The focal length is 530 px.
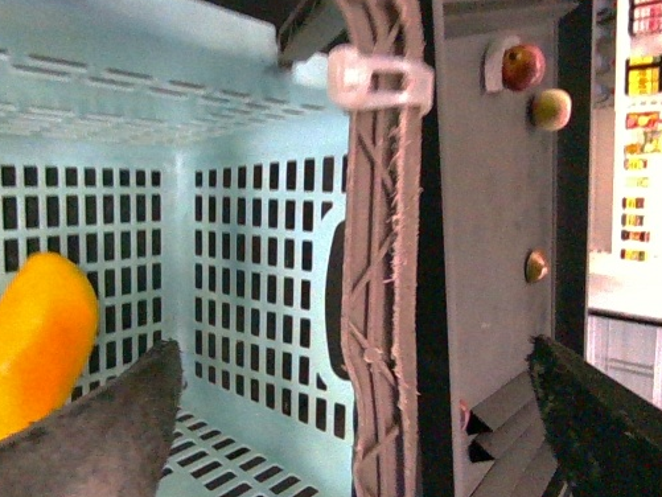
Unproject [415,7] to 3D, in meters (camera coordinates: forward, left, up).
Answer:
(0.113, -0.018, 0.052)

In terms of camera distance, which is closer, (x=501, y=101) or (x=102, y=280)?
(x=102, y=280)

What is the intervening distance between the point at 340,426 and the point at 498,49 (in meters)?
0.775

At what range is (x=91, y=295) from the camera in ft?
1.109

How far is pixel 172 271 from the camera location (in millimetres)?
420

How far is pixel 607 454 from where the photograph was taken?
0.082 meters

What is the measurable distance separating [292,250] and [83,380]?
0.587ft

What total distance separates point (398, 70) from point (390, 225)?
0.031 meters

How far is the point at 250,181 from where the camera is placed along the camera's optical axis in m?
0.382

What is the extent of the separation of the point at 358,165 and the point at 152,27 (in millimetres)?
108

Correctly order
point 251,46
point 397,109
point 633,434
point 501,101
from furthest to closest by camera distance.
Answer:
point 501,101, point 251,46, point 397,109, point 633,434

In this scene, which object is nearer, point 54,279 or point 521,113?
point 54,279

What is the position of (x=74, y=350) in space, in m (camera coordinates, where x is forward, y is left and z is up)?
(0.319, 0.160, -0.064)

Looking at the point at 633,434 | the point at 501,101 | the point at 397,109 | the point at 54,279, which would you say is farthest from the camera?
the point at 501,101

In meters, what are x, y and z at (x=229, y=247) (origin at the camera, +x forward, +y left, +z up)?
(0.399, 0.078, 0.001)

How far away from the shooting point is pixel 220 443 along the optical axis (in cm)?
38.4

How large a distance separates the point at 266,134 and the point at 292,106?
60 millimetres

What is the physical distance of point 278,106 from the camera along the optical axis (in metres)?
0.295

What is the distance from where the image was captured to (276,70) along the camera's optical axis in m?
0.234

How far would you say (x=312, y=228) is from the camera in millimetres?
358

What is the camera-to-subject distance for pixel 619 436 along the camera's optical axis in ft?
0.260

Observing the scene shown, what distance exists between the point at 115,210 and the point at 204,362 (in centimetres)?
14.2

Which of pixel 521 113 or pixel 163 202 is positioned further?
pixel 521 113
